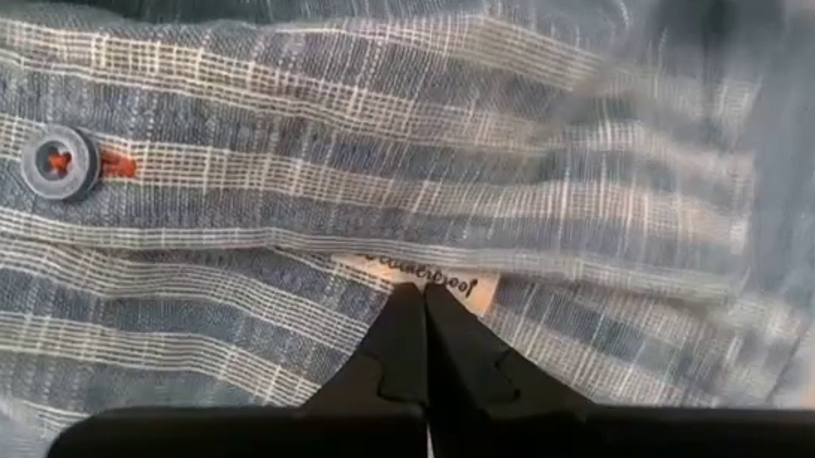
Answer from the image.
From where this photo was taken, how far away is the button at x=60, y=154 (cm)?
9.9 centimeters
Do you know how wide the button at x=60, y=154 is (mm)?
17 millimeters
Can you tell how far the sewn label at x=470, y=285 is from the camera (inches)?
4.5 inches
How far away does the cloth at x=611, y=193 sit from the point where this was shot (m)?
0.117 meters
